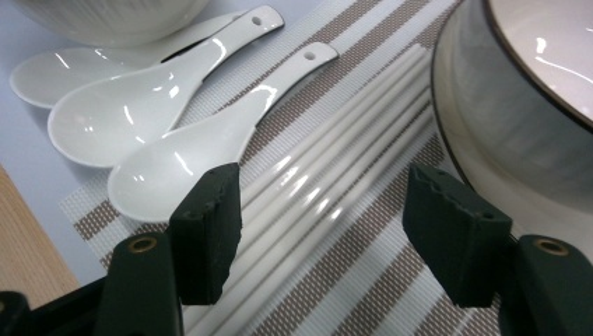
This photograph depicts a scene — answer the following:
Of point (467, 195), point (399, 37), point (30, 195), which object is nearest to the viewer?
point (467, 195)

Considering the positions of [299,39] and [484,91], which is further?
[299,39]

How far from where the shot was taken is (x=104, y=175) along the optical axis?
0.481 ft

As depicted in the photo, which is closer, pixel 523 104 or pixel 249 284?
pixel 523 104

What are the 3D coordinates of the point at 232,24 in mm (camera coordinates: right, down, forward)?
(-34, -78, 166)

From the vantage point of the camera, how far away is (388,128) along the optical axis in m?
0.151

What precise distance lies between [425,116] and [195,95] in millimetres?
122

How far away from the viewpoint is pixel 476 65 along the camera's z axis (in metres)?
0.097

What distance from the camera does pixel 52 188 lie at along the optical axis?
0.144 metres

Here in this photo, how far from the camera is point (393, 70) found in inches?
6.53

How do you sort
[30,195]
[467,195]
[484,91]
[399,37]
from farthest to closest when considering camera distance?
[399,37] > [30,195] > [484,91] > [467,195]

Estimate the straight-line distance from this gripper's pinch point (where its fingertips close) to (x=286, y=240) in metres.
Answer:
0.033

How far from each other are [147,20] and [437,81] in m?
0.130

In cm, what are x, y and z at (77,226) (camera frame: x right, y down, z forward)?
(-9.9, 2.7, 13.7)

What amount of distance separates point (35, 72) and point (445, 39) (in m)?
0.194

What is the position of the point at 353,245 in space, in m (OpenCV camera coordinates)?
(0.025, 0.034, 0.132)

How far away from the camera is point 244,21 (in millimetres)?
169

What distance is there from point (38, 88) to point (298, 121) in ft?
0.411

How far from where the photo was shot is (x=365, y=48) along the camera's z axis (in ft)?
0.576

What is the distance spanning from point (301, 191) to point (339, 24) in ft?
0.360

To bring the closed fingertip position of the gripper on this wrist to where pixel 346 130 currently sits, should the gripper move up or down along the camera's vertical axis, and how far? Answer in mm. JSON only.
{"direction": "up", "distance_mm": 25}

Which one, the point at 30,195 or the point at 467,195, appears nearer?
the point at 467,195

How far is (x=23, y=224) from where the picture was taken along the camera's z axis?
13.7 centimetres

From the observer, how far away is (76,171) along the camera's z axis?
0.148 m

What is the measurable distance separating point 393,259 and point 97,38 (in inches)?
6.51

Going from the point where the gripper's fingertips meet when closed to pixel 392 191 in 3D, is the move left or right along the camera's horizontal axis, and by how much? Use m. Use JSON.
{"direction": "right", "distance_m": 0.036}

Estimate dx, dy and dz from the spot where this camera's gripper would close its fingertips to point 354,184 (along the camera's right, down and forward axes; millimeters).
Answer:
(19, 1, 30)
